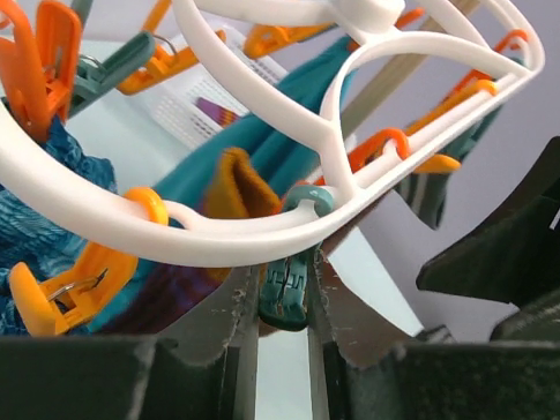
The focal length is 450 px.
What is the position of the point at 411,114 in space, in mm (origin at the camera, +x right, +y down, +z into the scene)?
(243, -175, 823)

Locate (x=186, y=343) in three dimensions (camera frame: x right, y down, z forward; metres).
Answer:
(-0.016, 0.022, 0.076)

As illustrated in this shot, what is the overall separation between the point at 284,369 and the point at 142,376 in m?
0.60

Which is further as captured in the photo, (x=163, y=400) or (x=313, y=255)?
(x=313, y=255)

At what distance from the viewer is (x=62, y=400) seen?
3.2 cm

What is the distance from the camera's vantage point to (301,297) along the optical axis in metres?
0.13

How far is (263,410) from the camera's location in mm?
558

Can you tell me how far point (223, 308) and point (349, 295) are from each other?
0.03 metres

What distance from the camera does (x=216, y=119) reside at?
0.77 metres

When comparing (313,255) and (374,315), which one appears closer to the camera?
(374,315)

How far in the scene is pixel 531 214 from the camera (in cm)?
23.2

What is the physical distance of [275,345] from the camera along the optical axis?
0.62 metres

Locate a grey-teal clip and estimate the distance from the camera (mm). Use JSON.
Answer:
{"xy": [286, 293], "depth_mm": 132}

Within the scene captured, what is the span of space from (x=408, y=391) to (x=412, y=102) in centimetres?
84.1

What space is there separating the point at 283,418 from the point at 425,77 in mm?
596

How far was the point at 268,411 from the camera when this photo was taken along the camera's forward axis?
0.56 meters

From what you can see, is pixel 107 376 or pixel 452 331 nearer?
pixel 107 376

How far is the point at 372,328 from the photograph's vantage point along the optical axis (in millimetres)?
83
